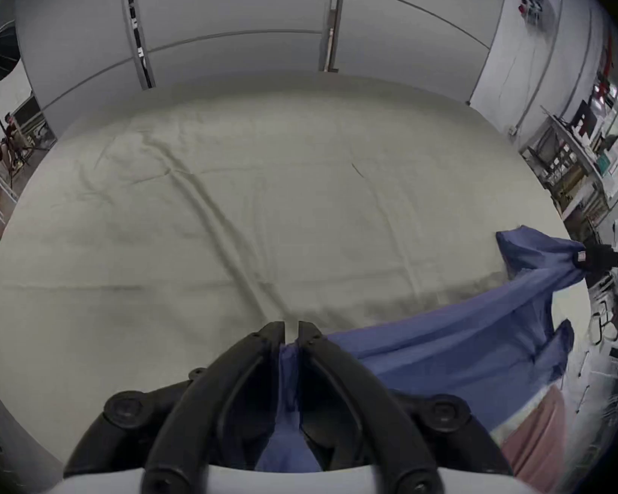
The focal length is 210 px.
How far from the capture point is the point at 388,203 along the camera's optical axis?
0.32 m

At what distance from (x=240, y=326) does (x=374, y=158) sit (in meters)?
0.36

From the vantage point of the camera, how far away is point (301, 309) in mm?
238

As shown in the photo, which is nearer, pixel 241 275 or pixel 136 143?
pixel 241 275

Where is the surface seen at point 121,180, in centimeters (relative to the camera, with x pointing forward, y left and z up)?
(28.7, 35.7, 12.2)

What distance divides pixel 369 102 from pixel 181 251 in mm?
602

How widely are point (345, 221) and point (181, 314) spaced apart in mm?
246

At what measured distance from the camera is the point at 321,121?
41.7 centimetres

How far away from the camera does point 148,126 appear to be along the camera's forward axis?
1.230ft

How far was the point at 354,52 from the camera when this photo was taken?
2.682 ft

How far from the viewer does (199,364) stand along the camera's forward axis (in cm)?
19.4

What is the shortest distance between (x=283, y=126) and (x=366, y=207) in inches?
9.87

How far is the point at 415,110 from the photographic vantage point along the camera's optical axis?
53.9cm

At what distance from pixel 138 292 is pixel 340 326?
0.26 m

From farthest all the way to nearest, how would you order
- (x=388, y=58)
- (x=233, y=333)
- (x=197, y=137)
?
(x=388, y=58) > (x=197, y=137) > (x=233, y=333)

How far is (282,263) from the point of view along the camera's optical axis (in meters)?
0.26

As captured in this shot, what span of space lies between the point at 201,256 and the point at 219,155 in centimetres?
19.7

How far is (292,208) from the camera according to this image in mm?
298

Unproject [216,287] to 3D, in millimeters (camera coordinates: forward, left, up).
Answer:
(235, 109, -49)

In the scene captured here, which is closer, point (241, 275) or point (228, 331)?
point (228, 331)

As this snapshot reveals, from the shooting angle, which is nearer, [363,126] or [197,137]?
[197,137]

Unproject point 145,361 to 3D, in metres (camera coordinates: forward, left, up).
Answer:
(0.180, 0.189, -0.141)

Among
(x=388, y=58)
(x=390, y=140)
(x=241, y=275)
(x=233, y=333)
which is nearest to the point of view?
(x=233, y=333)
